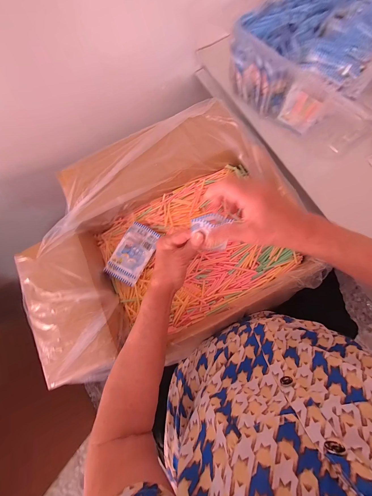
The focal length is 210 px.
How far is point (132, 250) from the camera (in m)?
0.429
